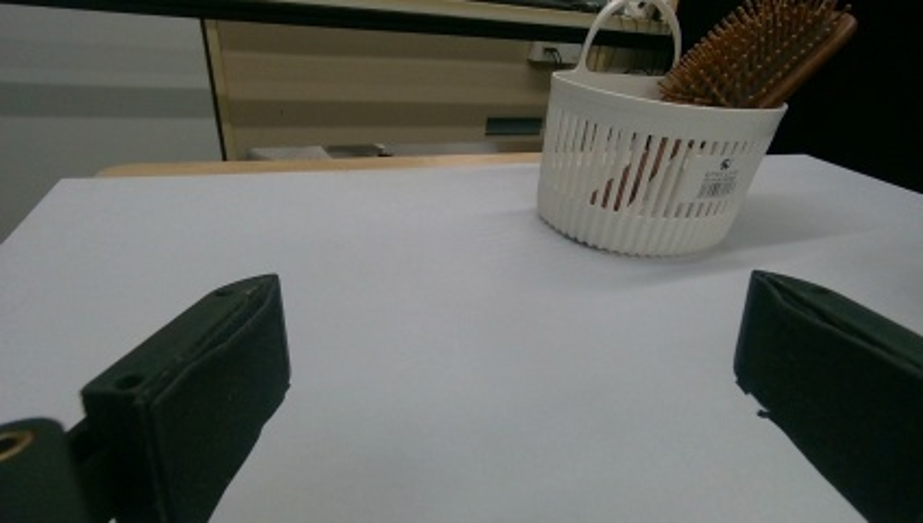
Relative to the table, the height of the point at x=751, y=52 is 5.0in.
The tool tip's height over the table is 3.3in.
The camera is 5.7in above the table.
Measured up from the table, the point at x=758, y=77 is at 4.4in.
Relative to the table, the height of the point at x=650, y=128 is 3.4in.
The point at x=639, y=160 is 2.6in above the table.
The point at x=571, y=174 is 1.8in above the table.
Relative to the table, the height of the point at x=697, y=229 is 0.9in.
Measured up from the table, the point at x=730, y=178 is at 2.3in.
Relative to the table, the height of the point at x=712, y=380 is 0.0in.
